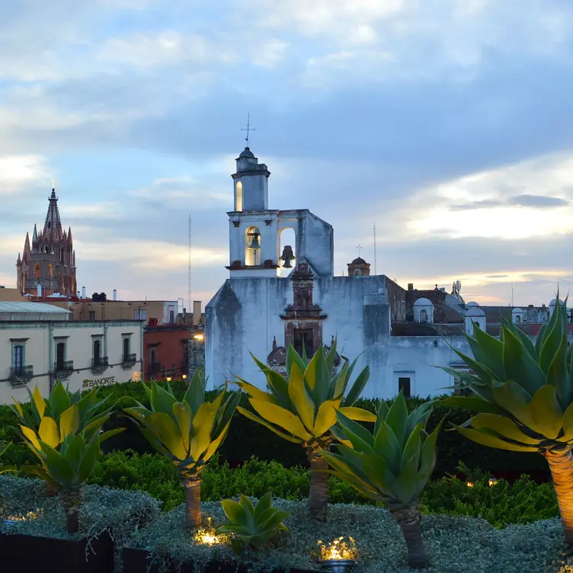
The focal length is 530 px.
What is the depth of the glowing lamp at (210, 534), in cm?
477.0
